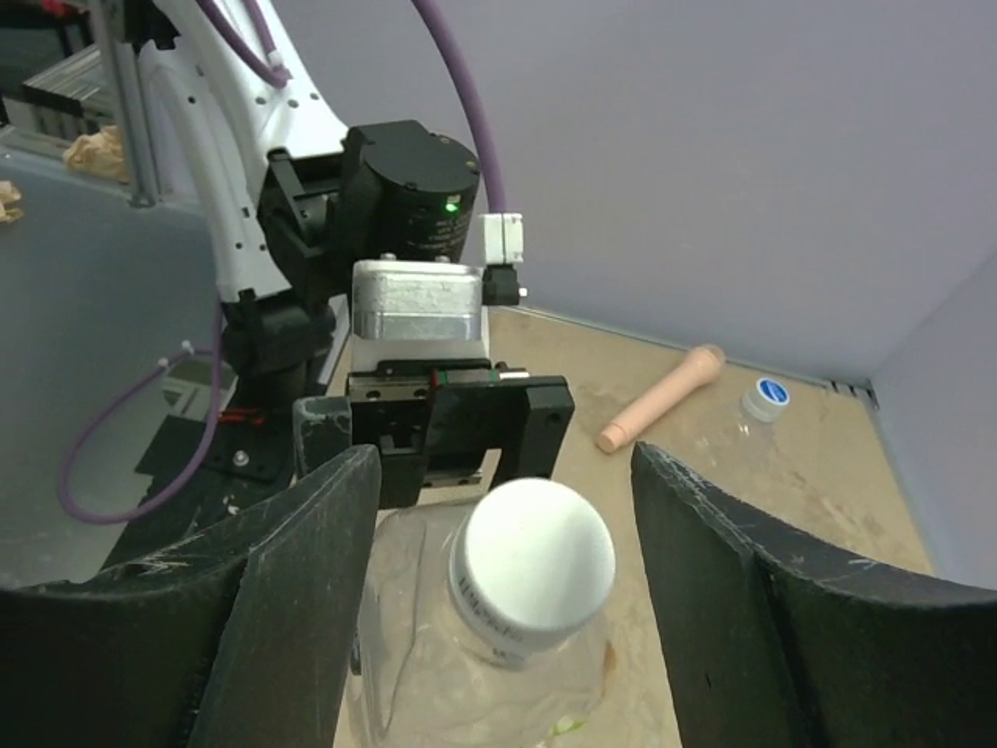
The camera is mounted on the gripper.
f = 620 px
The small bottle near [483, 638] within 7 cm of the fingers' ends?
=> yes
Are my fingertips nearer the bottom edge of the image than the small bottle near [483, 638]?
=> no
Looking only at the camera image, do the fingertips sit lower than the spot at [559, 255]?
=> yes
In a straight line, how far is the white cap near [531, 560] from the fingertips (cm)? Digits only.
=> 2.5
